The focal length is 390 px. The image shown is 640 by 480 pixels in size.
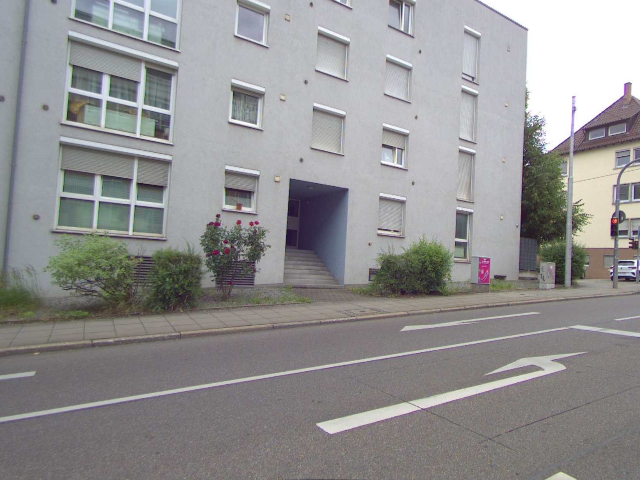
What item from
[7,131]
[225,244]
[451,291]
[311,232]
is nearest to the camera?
[7,131]

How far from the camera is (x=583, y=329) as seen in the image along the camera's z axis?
7.63 meters

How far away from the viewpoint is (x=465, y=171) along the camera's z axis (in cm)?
1861

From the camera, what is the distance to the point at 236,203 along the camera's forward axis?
12.8 meters

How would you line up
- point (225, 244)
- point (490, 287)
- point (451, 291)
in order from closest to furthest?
1. point (225, 244)
2. point (451, 291)
3. point (490, 287)

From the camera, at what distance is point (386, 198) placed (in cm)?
1615

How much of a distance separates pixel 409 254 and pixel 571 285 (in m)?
9.13

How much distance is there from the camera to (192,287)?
31.6 ft

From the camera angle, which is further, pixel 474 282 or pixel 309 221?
pixel 309 221

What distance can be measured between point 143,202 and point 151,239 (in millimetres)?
1049

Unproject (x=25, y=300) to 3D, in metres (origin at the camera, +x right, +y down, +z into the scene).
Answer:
(-6.54, 1.29, 8.82)

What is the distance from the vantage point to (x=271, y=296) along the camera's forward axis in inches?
444

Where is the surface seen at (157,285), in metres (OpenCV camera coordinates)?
(-3.78, 1.00, 9.19)

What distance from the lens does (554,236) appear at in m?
21.7

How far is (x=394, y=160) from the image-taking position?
54.2 ft

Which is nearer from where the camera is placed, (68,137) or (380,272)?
(68,137)

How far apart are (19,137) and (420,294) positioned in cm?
1194

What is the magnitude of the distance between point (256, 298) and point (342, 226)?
5408 millimetres

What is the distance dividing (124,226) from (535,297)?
13.1 metres

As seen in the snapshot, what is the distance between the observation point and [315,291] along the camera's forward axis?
12.9 metres

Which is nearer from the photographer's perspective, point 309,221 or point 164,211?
point 164,211

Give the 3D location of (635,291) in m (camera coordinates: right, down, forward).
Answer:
(12.71, 2.01, 15.69)

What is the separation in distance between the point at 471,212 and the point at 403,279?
7615mm
